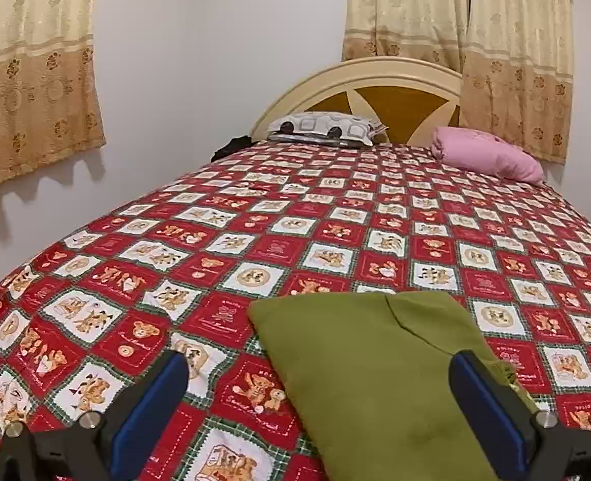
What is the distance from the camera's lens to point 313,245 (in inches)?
22.12

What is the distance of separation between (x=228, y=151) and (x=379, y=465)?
6.339 ft

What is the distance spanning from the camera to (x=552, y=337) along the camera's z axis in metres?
0.315

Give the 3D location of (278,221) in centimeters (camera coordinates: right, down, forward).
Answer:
(-3.6, -3.9, 65.1)

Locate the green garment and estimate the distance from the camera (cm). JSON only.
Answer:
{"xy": [392, 406], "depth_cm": 21.5}

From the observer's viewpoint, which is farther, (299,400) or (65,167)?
(65,167)

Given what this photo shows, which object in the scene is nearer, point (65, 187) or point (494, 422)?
point (494, 422)

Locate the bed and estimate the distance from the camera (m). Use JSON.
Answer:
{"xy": [274, 242], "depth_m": 0.575}

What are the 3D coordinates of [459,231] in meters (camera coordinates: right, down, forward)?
(0.367, -0.026, 0.637)

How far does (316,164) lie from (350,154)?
0.262m

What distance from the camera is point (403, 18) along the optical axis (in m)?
1.483

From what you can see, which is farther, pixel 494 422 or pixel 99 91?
pixel 99 91

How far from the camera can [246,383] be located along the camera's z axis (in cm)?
28.6

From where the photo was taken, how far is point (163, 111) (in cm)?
183.7

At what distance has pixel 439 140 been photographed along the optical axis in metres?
1.397

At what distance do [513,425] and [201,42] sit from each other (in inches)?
100.22

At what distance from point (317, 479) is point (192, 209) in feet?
2.166

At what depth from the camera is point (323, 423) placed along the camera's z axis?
0.217m

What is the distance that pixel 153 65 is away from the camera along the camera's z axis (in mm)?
1628
